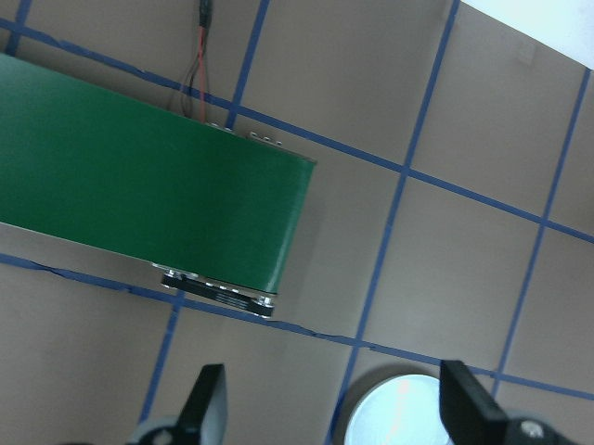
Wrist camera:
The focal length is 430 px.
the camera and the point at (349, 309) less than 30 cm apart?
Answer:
No.
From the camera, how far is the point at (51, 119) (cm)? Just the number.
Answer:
40.2
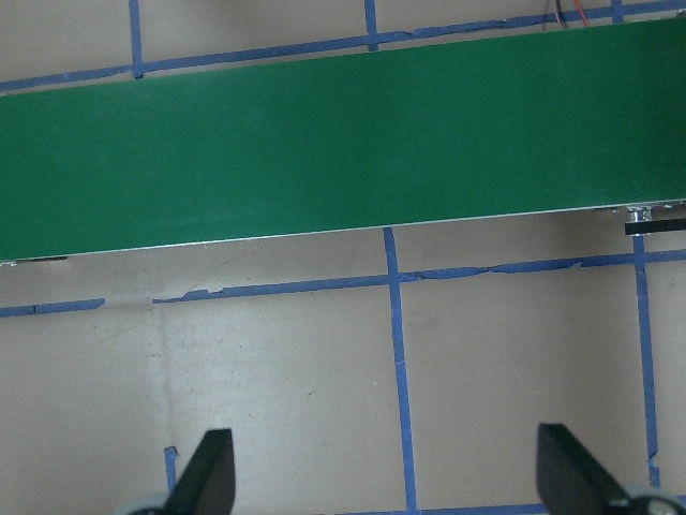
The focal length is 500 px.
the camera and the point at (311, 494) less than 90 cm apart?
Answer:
Yes.
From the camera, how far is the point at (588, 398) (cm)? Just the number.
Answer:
49.2
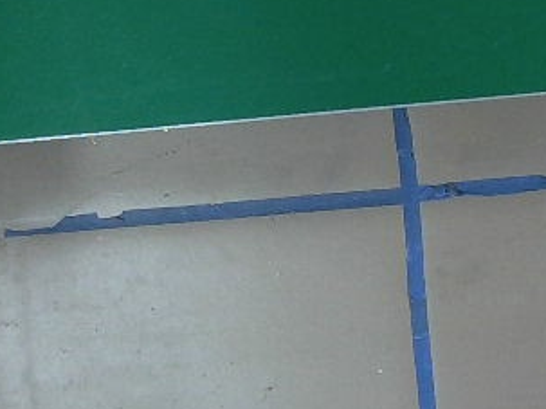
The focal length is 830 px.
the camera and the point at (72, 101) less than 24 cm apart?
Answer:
No.
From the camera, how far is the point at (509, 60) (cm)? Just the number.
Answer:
41.2
